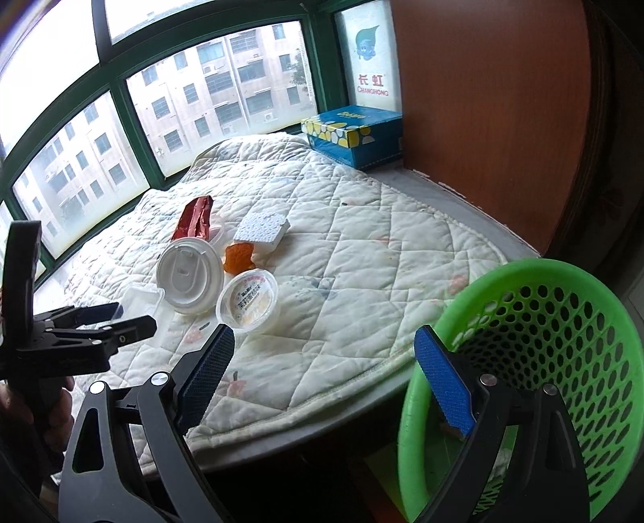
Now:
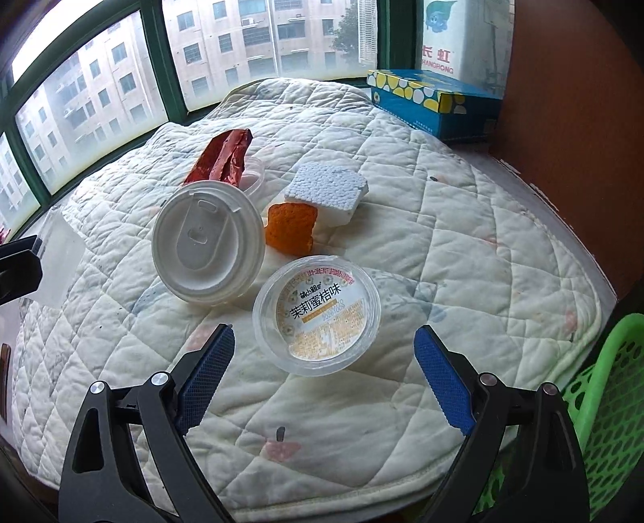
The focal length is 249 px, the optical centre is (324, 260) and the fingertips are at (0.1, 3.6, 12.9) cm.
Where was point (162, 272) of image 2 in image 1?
[165, 297]
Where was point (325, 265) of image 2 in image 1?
[252, 275]
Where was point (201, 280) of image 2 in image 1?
[188, 298]
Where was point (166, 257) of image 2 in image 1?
[167, 287]
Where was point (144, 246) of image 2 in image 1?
[149, 287]
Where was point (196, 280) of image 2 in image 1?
[185, 298]
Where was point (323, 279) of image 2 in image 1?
[252, 283]
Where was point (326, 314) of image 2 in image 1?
[255, 302]
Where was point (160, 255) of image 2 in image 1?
[162, 287]
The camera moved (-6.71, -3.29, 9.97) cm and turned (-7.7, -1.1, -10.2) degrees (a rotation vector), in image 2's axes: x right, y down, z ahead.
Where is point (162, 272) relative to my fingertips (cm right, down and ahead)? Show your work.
Same point in image 1: (165, 297)
Lens distortion: large, but it mostly cancels out here
Without the rotation = (165, 297) rotated by (7.7, 1.1, 10.2) degrees = (171, 235)
Parallax in y = 235 - 272 = -37 px
Pixels from centre = 235 - 260 = -25 px
Depth = (focal length * move down - pixels from centre * move ahead) / parallax = (249 * (-3.29) - (-25) * 9.97) / (-37) = (-819.21 - (-249.25)) / (-37) = -569.96 / (-37) = 15.4 cm
Right of the camera ~ -11.8 cm
Down from the camera ~ 0.9 cm
From the fingertips = (right, down, depth) - fingertips = (-11.8, 0.9, 15.4) - (0.1, 3.6, 12.9) = (-11.9, -2.7, 2.5) cm
Between the fingers? no
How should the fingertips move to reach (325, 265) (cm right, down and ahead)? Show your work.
Same point in image 1: (252, 275)
Lens distortion: small
Without the rotation = (252, 275) rotated by (7.7, 1.1, 10.2) degrees = (258, 229)
Parallax in x = 258 - 325 = -67 px
Pixels from centre = 258 - 324 = -66 px
Depth = (focal length * move right - pixels from centre * move ahead) / parallax = (249 * (-6.71) - (-66) * 9.97) / (-67) = (-1670.79 - (-658.02)) / (-67) = -1012.77 / (-67) = 15.1 cm
Right of the camera = (x - centre x) * depth / focal length = (325 - 324) * 15.1 / 249 = 0.1 cm
Down from the camera = (y - centre y) * depth / focal length = (265 - 260) * 15.1 / 249 = 0.3 cm
From the fingertips = (right, down, depth) - fingertips = (0.1, 0.3, 15.1) - (0.1, 3.6, 12.9) = (0.0, -3.3, 2.2) cm
Between the fingers? no
